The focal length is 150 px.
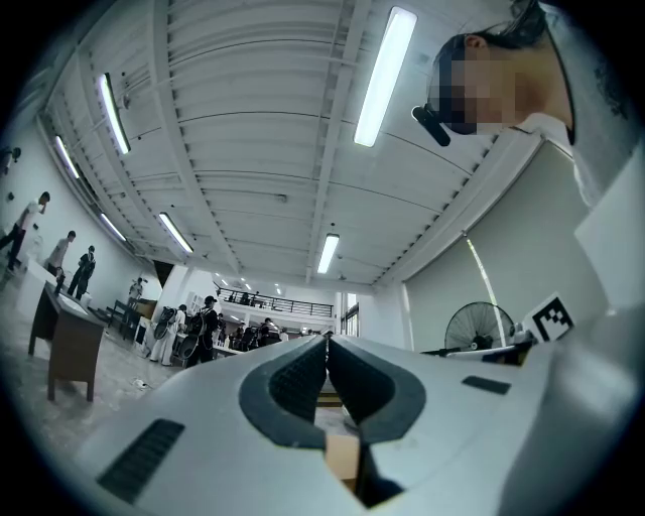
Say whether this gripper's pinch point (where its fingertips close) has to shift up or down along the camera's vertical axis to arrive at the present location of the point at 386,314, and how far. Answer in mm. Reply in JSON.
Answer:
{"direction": "down", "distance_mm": 1319}

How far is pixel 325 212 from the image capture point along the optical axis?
2191 mm

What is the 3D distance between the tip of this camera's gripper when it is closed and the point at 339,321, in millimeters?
6757

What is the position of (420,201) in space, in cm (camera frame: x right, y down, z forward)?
(136.2, -82.5, 185.6)

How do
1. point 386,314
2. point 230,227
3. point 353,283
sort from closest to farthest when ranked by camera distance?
point 230,227 < point 386,314 < point 353,283

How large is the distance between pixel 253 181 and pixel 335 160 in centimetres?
110.2

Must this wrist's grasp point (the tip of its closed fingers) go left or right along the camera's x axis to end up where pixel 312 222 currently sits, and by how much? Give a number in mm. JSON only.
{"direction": "left", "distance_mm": 193}

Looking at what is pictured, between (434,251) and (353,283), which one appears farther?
(353,283)

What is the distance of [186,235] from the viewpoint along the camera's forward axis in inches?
110.54

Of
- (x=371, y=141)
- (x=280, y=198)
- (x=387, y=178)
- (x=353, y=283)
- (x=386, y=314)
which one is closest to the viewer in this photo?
(x=371, y=141)

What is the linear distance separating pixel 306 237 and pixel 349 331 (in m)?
4.95

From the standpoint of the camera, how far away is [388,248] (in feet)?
9.24

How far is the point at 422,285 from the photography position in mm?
2696

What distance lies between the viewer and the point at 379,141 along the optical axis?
1.31 m

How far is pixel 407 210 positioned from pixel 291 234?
1945mm

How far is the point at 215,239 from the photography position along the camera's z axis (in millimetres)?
2627

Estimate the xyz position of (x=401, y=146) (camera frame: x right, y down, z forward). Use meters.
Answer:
(0.835, -1.222, 1.311)

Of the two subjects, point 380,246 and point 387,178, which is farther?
point 380,246

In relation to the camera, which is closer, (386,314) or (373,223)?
(373,223)

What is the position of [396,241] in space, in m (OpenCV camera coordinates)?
(1.328, -0.329, 2.624)

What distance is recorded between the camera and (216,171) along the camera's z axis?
162.9 centimetres

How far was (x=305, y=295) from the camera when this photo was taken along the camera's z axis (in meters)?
6.65

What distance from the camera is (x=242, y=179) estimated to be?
1758mm

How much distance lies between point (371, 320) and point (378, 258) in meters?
2.08

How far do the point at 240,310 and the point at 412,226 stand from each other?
744.1 centimetres

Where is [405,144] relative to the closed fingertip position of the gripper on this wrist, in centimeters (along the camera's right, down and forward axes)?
(86.4, -128.9, 117.2)

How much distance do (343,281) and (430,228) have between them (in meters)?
2.61
